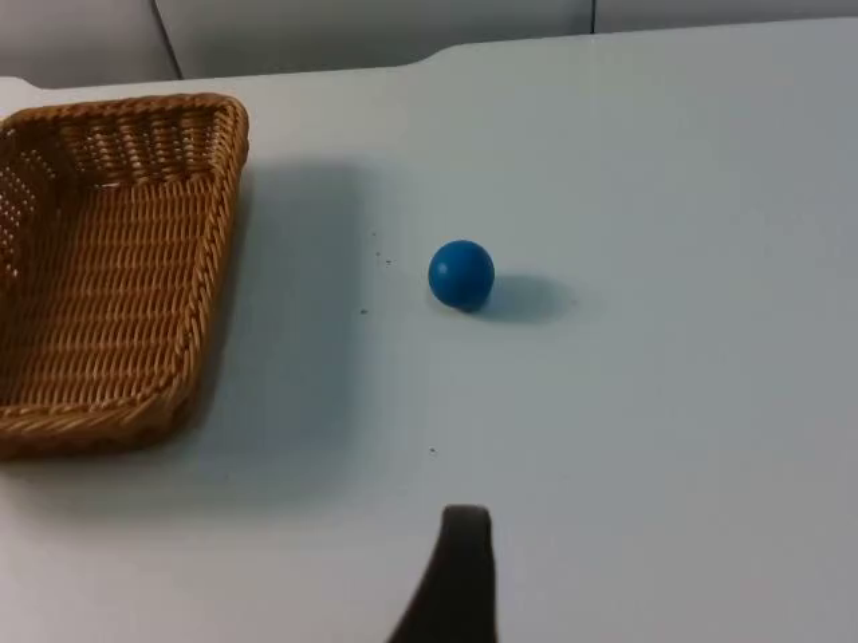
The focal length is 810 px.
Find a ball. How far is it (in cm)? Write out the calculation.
Pixel: (461, 273)
Endpoints: (450, 308), (472, 242)
Size in the image = sqrt((472 - 450)^2 + (308 - 242)^2) = 70 px
Real size ≈ 4.4 cm
Depth = focal length * real size / size in the image = 810 * 4.4 / 70 = 50.9 cm
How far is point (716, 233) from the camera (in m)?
0.559
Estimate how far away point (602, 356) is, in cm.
49.8
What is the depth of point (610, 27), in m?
0.768
